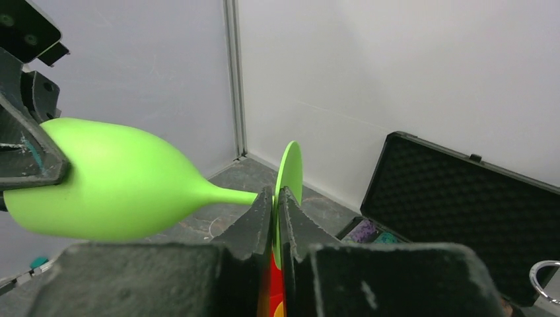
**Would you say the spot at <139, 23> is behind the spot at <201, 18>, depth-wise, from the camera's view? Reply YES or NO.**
NO

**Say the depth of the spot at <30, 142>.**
161 millimeters

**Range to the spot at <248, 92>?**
898 millimeters

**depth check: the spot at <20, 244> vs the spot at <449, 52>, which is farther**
the spot at <20, 244>

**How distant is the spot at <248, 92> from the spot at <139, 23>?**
353 millimeters

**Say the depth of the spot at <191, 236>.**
688 millimeters

